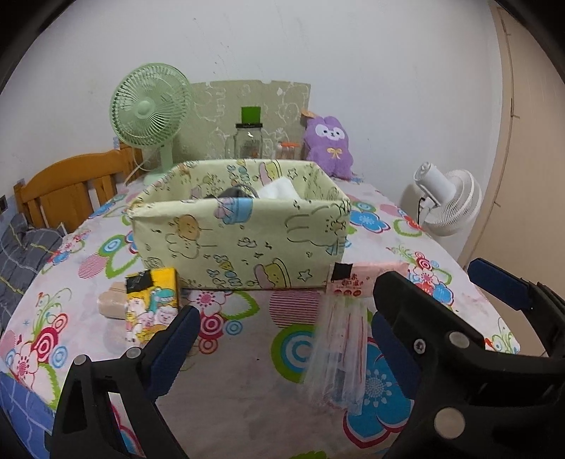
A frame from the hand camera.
Input: Is the spot at pixel (387, 369) farther from the camera than the spot at pixel (125, 391)?
Output: yes
Input: Is the spot at pixel (153, 154) farther from the camera than the spot at pixel (122, 279)?
Output: yes
Input: Is the spot at pixel (189, 156) farther from the camera than the spot at pixel (204, 166)?
Output: yes
Input: If I'm looking through this camera, how far away is the spot at pixel (214, 110)? No need to be exact.
Output: 556 mm
Input: Distance, the spot at pixel (214, 110) to the spot at pixel (204, 166)? No need to be exact.
Output: 435 mm
